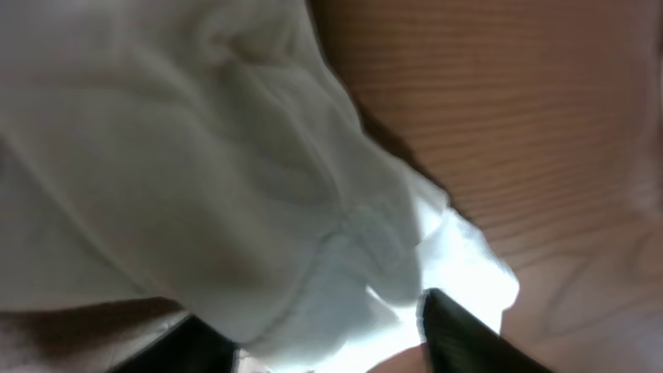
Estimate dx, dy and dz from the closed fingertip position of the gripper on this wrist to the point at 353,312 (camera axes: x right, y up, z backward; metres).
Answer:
(0.007, -0.005, -0.009)

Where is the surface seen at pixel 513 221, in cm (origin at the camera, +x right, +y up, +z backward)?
(8.6, -1.6, -15.9)

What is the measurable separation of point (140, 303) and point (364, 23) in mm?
102

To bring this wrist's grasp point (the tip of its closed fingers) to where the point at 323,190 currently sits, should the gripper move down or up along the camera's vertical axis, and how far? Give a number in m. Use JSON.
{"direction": "up", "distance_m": 0.033}

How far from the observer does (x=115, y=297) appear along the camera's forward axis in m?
0.082

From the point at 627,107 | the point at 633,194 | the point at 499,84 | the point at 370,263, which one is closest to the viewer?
the point at 370,263

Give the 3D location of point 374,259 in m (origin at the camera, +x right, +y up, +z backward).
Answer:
(0.013, -0.023, -0.105)

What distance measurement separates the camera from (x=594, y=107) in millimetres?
171

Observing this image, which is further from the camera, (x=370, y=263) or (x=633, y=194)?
(x=633, y=194)

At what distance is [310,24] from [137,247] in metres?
0.073

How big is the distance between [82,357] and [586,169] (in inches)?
9.03

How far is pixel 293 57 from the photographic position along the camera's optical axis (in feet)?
0.298

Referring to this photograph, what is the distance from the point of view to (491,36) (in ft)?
0.423

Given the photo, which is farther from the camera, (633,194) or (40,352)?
(633,194)

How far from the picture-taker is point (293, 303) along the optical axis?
0.302 ft

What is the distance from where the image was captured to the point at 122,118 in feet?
0.249

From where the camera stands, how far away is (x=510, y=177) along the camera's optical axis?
0.151 m

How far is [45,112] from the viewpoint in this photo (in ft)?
0.231

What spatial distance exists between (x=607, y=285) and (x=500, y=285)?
0.395 ft

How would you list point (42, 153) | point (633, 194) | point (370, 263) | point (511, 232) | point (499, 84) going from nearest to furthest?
point (42, 153), point (370, 263), point (499, 84), point (511, 232), point (633, 194)

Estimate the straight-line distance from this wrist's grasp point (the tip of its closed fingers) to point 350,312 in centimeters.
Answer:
1.2

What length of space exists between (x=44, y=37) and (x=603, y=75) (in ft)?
0.731

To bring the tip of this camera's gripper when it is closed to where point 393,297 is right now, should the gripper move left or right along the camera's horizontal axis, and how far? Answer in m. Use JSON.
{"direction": "right", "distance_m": 0.021}

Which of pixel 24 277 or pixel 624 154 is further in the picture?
pixel 624 154

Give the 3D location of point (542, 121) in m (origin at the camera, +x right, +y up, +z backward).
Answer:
(0.096, 0.030, -0.154)

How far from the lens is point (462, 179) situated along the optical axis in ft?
0.451

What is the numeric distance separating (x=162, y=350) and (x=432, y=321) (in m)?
0.062
